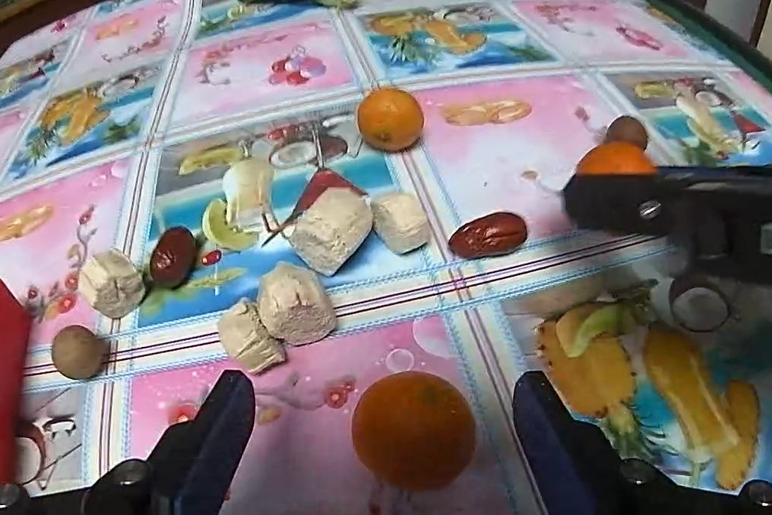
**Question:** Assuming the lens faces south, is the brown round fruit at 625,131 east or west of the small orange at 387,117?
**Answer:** West

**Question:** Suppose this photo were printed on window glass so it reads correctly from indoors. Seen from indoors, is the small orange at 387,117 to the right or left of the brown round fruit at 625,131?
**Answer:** Left

